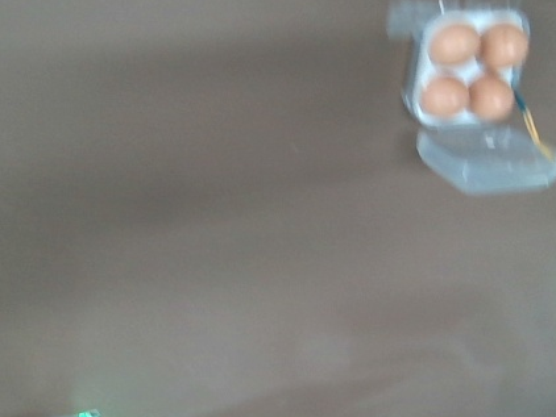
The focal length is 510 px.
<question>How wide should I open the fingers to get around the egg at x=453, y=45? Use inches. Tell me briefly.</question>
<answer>Probably around 1.8 inches.</answer>
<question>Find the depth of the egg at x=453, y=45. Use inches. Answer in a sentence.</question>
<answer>It's 17.9 inches away.</answer>
